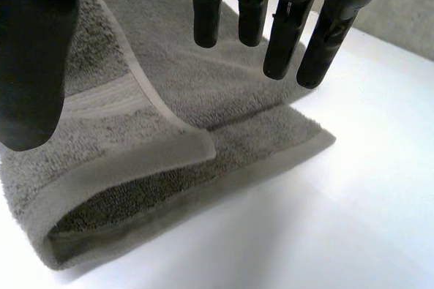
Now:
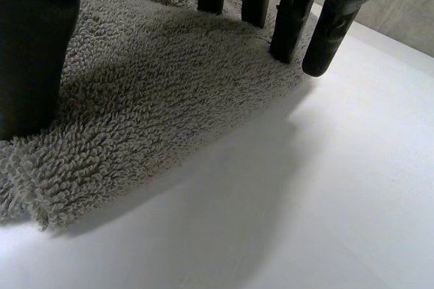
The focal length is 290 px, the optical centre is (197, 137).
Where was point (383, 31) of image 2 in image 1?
[356, 26]
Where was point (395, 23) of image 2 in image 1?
[364, 19]
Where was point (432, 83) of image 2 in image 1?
[387, 69]
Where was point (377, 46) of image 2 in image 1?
[347, 41]
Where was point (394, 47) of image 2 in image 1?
[362, 41]
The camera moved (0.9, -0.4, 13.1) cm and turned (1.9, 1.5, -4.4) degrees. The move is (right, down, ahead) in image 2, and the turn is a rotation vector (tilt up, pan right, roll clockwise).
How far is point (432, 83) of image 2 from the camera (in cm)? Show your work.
Same point in image 1: (387, 69)
Lens distortion: small
Without the rotation = (387, 69) rotated by (-1.9, -1.5, 4.4) degrees = (379, 94)
Shift in x = 379 − 432 = -53 px
Pixels from centre = 379 − 197 = 182 px
Depth = (focal length × move right − pixels from centre × move ahead) / shift = (290 × 0.9 − 182 × 13.1) / (-53) = (261 − 2384.2) / (-53) = -2123.2 / (-53) = 40.1 cm
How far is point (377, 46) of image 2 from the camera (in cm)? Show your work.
Same point in image 1: (347, 41)
Lens distortion: small
Without the rotation = (347, 41) rotated by (-1.9, -1.5, 4.4) degrees = (342, 64)
Shift in x = 342 − 377 = -35 px
Pixels from centre = 342 − 197 = 145 px
Depth = (focal length × move right − pixels from centre × move ahead) / shift = (290 × 0.9 − 145 × 13.1) / (-35) = (261 − 1899.5) / (-35) = -1638.5 / (-35) = 46.8 cm
